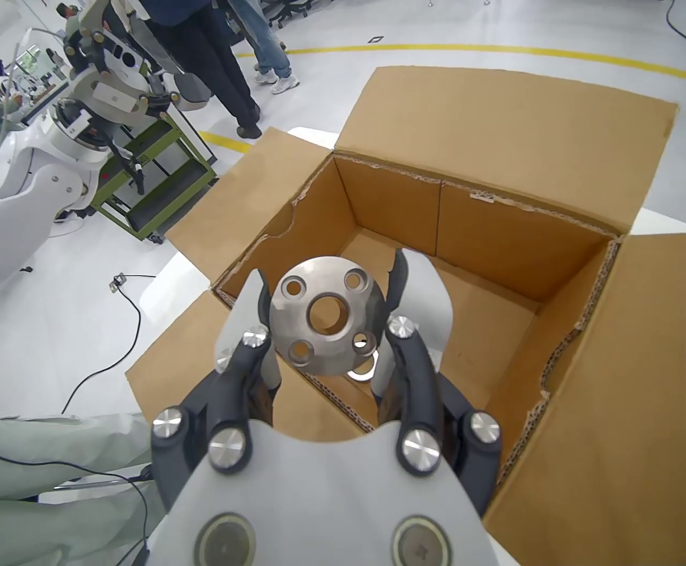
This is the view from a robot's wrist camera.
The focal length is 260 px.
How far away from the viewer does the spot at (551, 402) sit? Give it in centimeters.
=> about 15.2 centimeters
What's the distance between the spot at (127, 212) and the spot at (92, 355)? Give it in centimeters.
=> about 89.3 centimeters
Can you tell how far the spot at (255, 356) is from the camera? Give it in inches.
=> about 3.2 inches
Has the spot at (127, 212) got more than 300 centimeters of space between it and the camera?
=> no
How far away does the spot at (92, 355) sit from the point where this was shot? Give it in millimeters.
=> about 1338 millimeters
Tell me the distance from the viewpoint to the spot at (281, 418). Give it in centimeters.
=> about 19.6 centimeters
